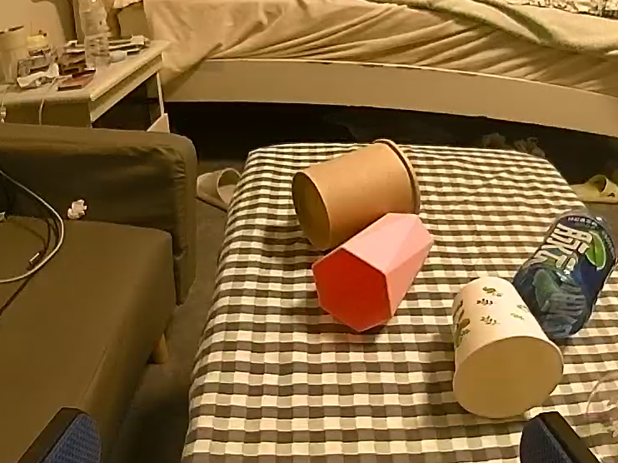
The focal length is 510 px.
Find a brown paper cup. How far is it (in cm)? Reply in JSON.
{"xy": [355, 192], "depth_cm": 41.9}
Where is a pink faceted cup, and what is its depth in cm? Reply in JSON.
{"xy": [371, 269], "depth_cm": 34.8}
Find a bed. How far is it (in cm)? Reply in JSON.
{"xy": [411, 32], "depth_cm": 134.5}
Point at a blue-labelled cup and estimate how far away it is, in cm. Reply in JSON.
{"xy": [567, 271], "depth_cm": 33.3}
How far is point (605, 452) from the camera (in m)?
0.286
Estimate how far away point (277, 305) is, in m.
0.400
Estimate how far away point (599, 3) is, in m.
1.242
